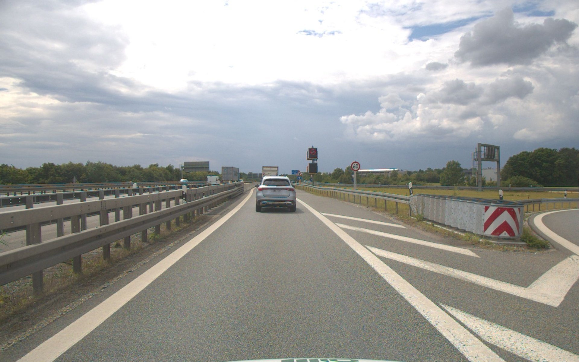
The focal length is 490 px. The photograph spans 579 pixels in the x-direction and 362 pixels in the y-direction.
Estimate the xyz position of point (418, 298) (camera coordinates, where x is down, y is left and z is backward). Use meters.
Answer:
(1.50, -1.63, -6.40)

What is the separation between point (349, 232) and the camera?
14.4 meters

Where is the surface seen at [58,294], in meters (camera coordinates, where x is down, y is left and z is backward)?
(1.51, 3.23, -6.65)

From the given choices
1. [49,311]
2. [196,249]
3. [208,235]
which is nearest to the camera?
[49,311]

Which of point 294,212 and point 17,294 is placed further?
point 294,212

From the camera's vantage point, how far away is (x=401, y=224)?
17.2 metres

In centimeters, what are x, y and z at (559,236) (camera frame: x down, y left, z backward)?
(170, -811, -1490)

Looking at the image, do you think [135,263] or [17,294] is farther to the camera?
[135,263]

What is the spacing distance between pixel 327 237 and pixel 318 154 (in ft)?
210

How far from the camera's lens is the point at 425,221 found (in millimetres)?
17632

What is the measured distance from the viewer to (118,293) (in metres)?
6.62

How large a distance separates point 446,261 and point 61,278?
670cm

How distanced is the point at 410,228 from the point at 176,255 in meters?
8.71

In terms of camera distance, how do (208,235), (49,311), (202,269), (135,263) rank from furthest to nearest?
(208,235), (135,263), (202,269), (49,311)

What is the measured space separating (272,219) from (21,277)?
1394 cm

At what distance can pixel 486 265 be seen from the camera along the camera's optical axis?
893 centimetres

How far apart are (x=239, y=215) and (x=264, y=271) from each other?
41.7ft

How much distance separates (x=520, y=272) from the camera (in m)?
8.50

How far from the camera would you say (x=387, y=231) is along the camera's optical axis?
14602mm

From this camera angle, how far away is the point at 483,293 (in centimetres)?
665

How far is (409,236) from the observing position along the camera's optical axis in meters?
13.3

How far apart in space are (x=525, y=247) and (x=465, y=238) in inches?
59.1

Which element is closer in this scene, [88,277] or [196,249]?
[88,277]
